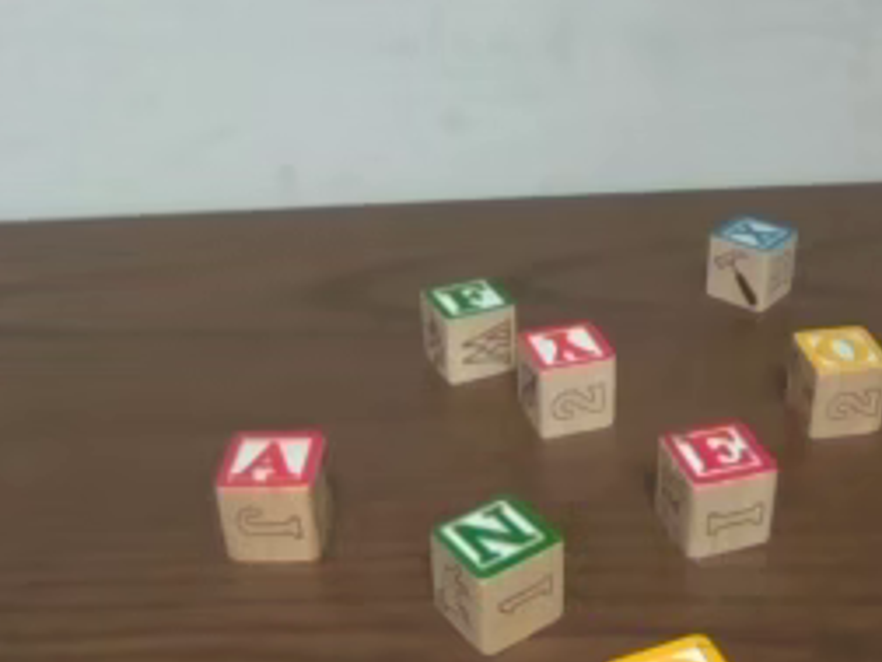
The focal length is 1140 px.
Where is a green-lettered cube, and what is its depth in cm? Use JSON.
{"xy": [498, 544], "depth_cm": 33.1}
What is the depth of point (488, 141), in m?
0.60
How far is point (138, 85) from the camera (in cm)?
56.4
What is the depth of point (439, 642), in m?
0.34
